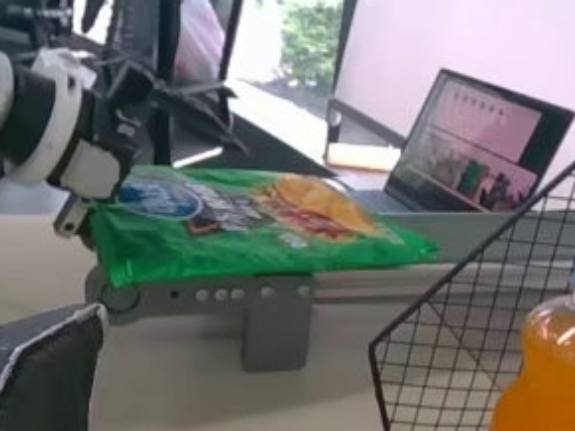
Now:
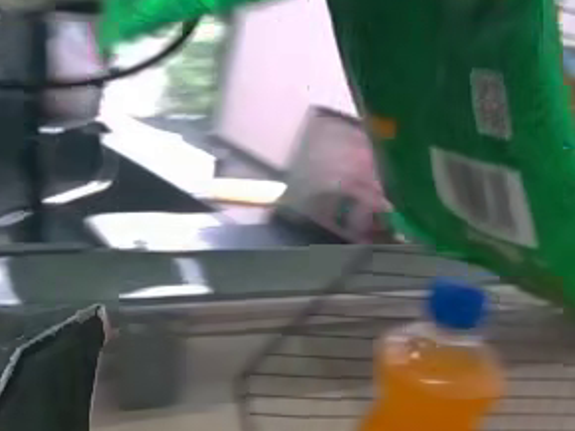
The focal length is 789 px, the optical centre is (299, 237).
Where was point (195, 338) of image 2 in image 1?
[324, 304]
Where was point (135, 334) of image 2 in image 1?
[267, 300]
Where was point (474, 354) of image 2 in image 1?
out of view
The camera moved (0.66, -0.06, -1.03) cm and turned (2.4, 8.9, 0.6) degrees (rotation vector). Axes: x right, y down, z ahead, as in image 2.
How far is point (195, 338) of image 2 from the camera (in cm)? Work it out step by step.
Same point in image 1: (324, 304)
Lens distortion: small
Without the rotation = (324, 304) rotated by (-2.4, -8.9, -0.6) degrees = (202, 338)
Shift in x = 202 - 195 = 7 px, too small to triangulate
Estimated depth ≈ 48.0 cm
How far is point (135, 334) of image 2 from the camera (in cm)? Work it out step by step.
Same point in image 1: (267, 300)
Lens distortion: small
Without the rotation = (267, 300) rotated by (-2.4, -8.9, -0.6) degrees = (143, 336)
Shift in x = 143 - 135 = 8 px, too small to triangulate
Estimated depth ≈ 46.4 cm
